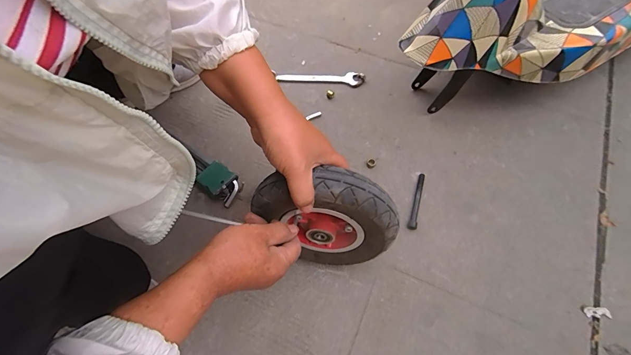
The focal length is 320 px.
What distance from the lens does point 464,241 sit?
0.499 metres

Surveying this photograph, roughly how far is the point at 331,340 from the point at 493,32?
474 mm

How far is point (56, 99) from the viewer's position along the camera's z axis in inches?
5.35

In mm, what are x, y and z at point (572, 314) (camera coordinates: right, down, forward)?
(363, 193, 454)

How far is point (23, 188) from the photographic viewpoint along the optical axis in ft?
0.419

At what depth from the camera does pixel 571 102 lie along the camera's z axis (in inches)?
24.23

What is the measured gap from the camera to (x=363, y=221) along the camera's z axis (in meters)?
0.365

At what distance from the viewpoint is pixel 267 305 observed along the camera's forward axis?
0.455m

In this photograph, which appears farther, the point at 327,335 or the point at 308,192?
the point at 327,335

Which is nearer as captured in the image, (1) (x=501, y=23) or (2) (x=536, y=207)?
(1) (x=501, y=23)

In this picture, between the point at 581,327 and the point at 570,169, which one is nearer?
the point at 581,327

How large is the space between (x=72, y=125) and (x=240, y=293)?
1.204 ft

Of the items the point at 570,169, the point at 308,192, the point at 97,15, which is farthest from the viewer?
the point at 570,169

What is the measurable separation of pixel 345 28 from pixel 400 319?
23.53 inches

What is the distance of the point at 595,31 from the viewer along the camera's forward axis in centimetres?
48.2

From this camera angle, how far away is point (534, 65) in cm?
49.5

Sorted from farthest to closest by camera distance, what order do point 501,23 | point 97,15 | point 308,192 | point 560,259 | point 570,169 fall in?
point 570,169 > point 560,259 > point 501,23 > point 308,192 > point 97,15

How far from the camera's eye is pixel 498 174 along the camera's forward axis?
551 millimetres

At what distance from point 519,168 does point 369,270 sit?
0.320 m

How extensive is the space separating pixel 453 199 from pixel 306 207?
1.012 feet

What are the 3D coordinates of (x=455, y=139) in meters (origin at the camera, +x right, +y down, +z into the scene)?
(0.254, -0.069, 0.584)

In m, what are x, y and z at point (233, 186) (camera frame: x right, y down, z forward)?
(-0.134, 0.015, 0.515)

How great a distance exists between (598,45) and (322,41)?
468mm
